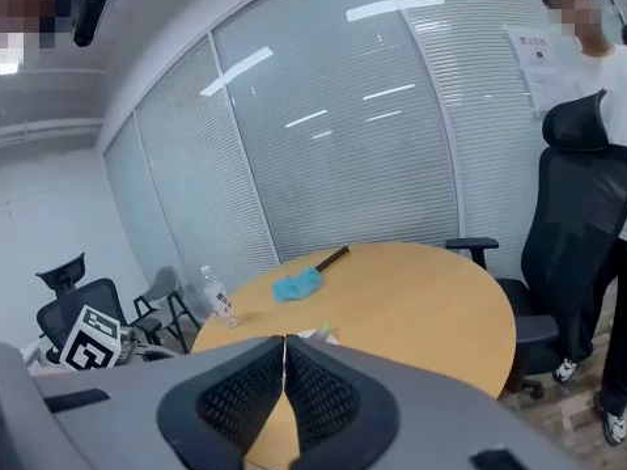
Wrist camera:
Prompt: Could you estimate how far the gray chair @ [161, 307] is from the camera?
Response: Estimated at 1658 millimetres.

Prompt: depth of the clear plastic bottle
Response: Somewhere near 591 millimetres.

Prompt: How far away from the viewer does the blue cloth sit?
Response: Depth: 727 millimetres.

